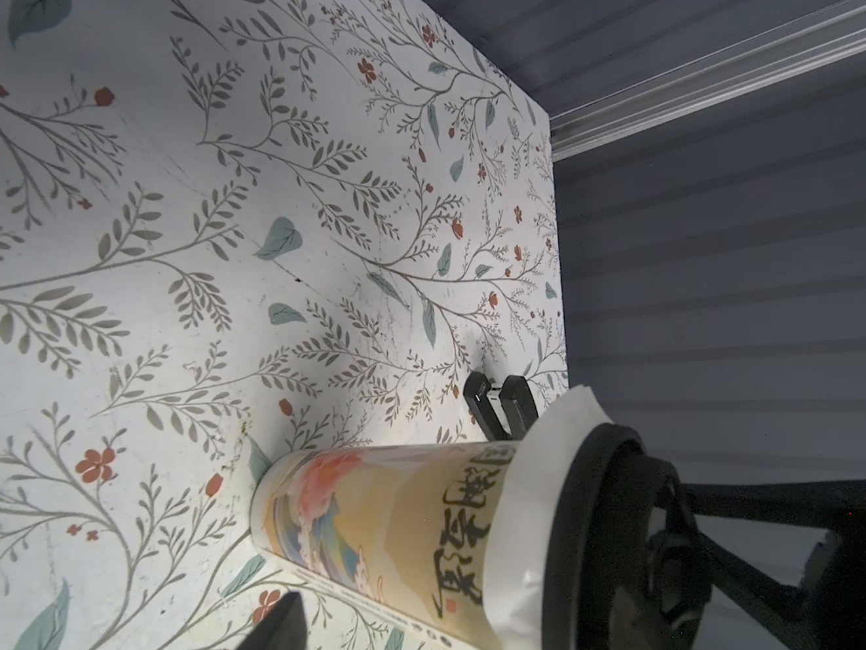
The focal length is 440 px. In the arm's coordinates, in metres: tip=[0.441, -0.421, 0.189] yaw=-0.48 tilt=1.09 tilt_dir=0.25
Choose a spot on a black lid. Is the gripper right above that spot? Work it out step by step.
Black lid: at (590, 554)
Spot straight below the gripper: (144, 526)
Gap right in the picture ≈ 0.031 m
Gap up in the picture ≈ 0.007 m, after correcting for the viewing angle (in raw pixels, the point is below the landing spot)
Picture right, in the arm's axes = (cos(yaw), sin(yaw)) = (cos(-0.48), sin(-0.48)) = (0.887, -0.462)
Picture up, in the arm's axes = (-sin(yaw), cos(yaw)) = (0.462, 0.887)
Move = gap right × picture right + gap up × picture up = 0.031 × (0.887, -0.462) + 0.007 × (0.462, 0.887) = (0.031, -0.008) m
New position = tip + move = (0.441, -0.421) + (0.031, -0.008) = (0.472, -0.429) m
Length of the move = √(0.031² + (-0.008)²) = 0.032 m
Lined up (within 0.02 m)? 0.032 ≥ 0.02, so no
